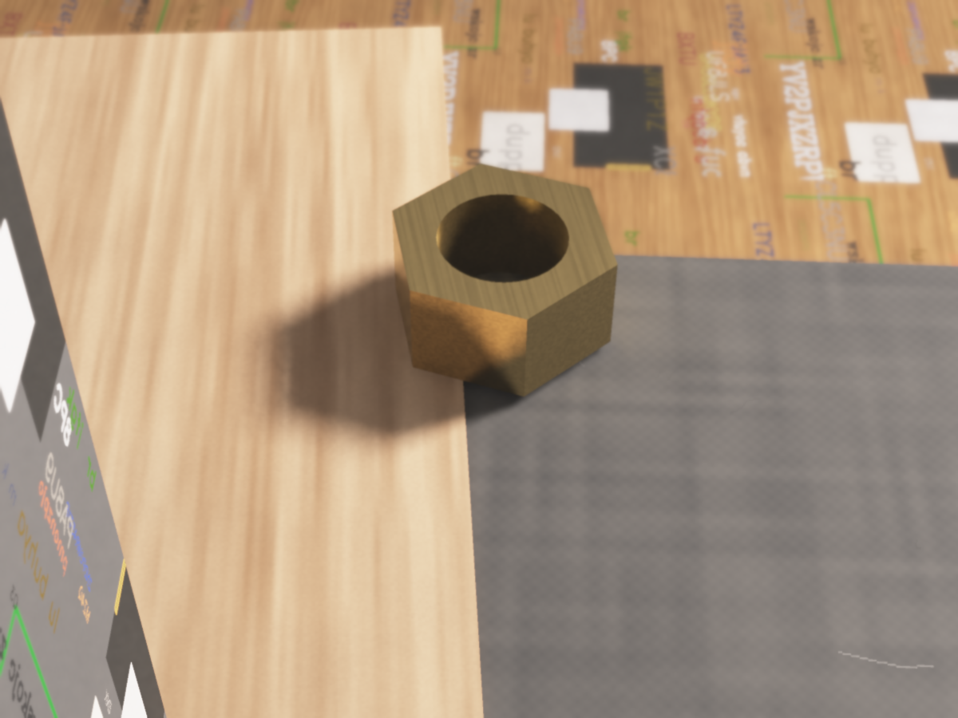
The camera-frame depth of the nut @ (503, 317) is 27.4 centimeters.
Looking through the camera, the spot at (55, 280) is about 30.9 centimeters away.
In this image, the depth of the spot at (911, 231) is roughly 124.6 centimeters.
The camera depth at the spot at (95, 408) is 28.5 centimeters.
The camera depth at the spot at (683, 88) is 137.8 centimeters.
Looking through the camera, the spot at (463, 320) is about 27.9 centimeters away.
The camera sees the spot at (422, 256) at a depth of 28.4 centimeters.
